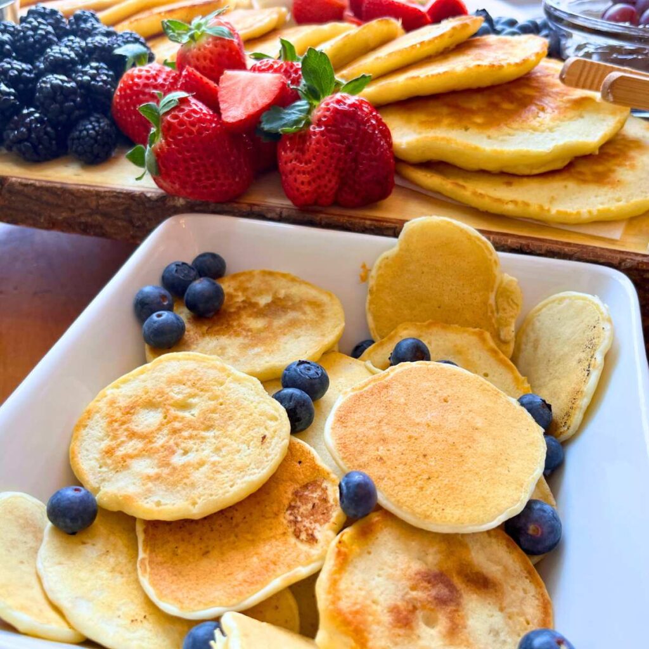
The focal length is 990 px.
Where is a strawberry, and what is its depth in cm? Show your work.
Pixel: (331, 141)
Edge pixels: (302, 58), (354, 206)
Size in the image = √((354 - 302)² + (206 - 58)²) = 157 px
Actual size ≈ 5.8 cm
Distance from the camera = focal length · actual size / size in the image = 990 · 5.8 / 157 = 36.6 cm
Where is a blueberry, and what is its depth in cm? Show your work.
Pixel: (535, 528)
Edge pixels: (507, 533), (561, 521)
Size in the image = √((561 - 507)² + (533 - 521)²) = 55 px
Actual size ≈ 1.6 cm
Distance from the camera = focal length · actual size / size in the image = 990 · 1.6 / 55 = 28.8 cm
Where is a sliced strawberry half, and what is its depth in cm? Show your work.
Pixel: (248, 97)
Edge pixels: (221, 115), (281, 75)
Size in the image = √((281 - 221)² + (115 - 75)²) = 72 px
Actual size ≈ 2.7 cm
Distance from the camera = focal length · actual size / size in the image = 990 · 2.7 / 72 = 37.1 cm
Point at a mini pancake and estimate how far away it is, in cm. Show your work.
Pixel: (505, 125)
Edge pixels: (390, 131), (627, 115)
Size in the image = √((627 - 390)² + (131 - 115)²) = 238 px
Actual size ≈ 9.3 cm
Distance from the camera = focal length · actual size / size in the image = 990 · 9.3 / 238 = 38.7 cm
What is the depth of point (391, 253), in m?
0.353
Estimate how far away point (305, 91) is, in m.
0.367
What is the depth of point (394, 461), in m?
0.291
